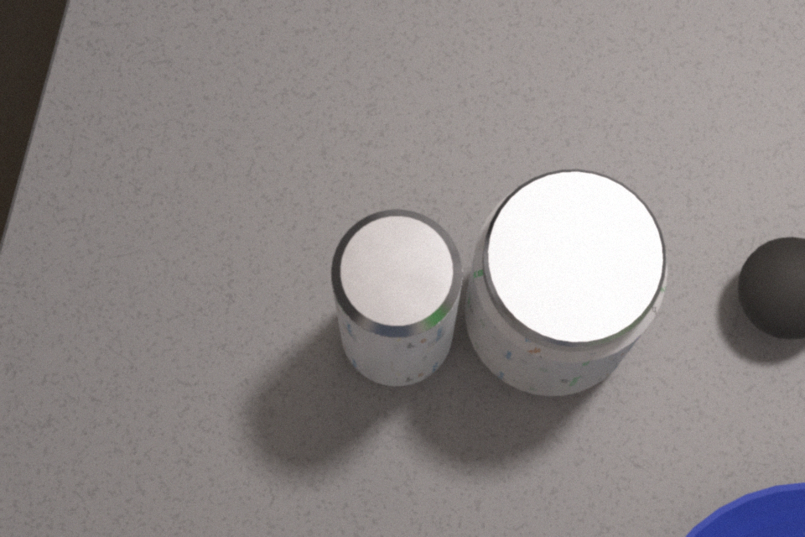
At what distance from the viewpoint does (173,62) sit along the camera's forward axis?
2.741 ft

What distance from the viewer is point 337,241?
0.81 m

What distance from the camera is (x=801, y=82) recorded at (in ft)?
2.74

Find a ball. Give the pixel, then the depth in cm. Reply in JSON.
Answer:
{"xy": [776, 288], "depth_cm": 76.5}

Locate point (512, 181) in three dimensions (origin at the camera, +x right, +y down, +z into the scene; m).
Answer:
(0.054, -0.042, 0.822)

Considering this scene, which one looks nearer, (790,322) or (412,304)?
(412,304)

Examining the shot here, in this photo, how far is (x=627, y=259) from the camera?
69.1 centimetres

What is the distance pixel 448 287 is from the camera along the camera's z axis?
0.67 meters

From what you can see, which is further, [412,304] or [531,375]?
[531,375]

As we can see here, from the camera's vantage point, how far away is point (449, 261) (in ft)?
2.22

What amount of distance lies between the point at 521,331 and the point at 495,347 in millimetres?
53

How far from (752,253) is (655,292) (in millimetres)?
115

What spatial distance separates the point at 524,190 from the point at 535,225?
1.6cm

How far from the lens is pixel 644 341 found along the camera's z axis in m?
0.81

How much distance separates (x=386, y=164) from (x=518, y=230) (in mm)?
146

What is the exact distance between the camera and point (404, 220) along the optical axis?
2.229 ft

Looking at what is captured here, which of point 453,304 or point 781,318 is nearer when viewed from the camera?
point 453,304

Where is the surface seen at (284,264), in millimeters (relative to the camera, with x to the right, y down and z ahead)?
(-57, -2, 813)
